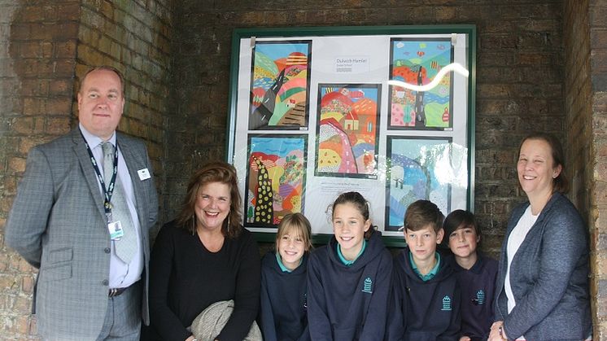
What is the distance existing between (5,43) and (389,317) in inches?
103

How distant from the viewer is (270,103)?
13.3 ft

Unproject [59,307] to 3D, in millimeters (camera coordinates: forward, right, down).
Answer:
(2562, -1066, 598)

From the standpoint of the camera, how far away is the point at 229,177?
3.31 m

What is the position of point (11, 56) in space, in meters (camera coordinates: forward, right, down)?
(3.25, -1.62, -0.63)

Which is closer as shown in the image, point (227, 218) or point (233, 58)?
point (227, 218)

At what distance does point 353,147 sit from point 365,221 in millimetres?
728

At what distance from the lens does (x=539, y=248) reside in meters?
2.65

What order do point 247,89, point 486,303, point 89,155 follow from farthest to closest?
point 247,89 → point 486,303 → point 89,155

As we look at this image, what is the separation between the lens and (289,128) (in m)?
4.00

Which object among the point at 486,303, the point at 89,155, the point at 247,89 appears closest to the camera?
the point at 89,155

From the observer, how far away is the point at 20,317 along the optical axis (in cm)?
312

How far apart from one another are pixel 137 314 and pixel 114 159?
2.54 feet

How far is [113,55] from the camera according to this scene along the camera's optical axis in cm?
356

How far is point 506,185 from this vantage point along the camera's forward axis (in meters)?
3.79

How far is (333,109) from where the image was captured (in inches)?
156

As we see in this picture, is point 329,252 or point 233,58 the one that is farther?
point 233,58

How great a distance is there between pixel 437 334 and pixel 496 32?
2.02 meters

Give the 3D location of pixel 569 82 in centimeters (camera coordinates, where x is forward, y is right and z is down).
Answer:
(355, 161, -53)

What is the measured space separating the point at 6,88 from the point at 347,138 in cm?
207

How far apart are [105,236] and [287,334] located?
4.09 ft

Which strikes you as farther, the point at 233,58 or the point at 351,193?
the point at 233,58

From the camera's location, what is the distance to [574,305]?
103 inches
